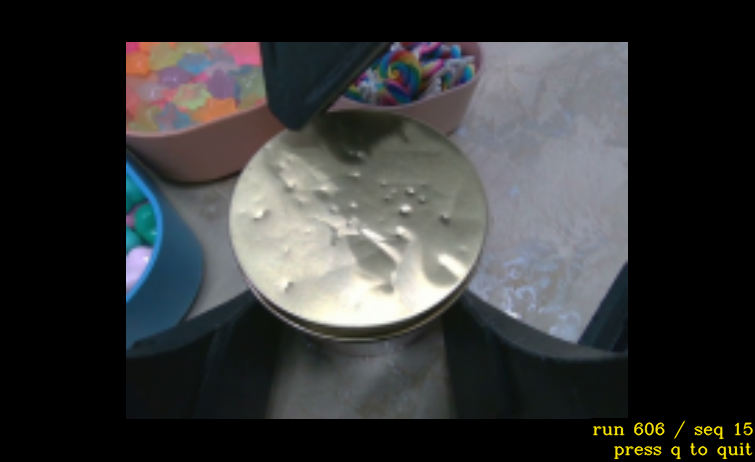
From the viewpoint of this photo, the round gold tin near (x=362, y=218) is 9.1 cm away.
